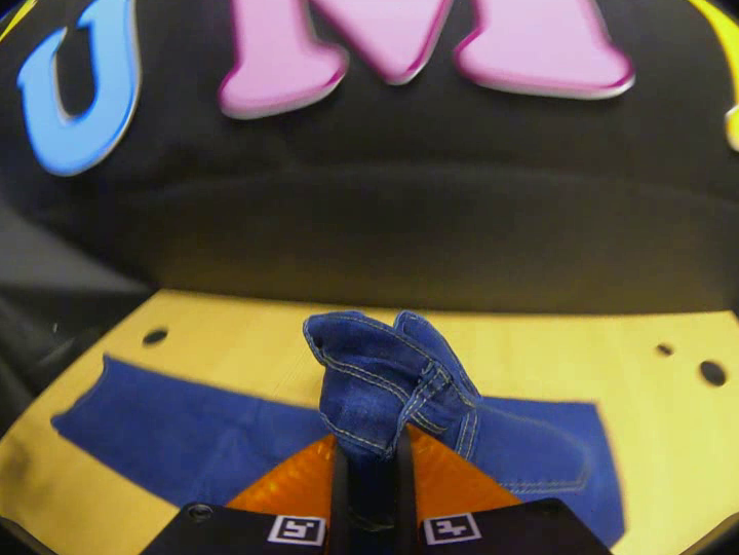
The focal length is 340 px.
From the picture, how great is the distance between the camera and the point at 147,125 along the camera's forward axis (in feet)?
1.532

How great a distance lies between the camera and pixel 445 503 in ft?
0.211

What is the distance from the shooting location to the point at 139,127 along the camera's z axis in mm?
465

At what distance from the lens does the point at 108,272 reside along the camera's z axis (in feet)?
2.136

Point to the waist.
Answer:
(387, 372)

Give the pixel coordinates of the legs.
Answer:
(177, 428)

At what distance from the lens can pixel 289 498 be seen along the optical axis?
2.72 inches

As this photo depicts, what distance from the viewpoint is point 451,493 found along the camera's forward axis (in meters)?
0.069

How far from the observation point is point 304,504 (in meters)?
0.067

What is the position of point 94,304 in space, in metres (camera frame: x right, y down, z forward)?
(-0.775, 0.084, 0.685)

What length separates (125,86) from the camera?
1.317 feet
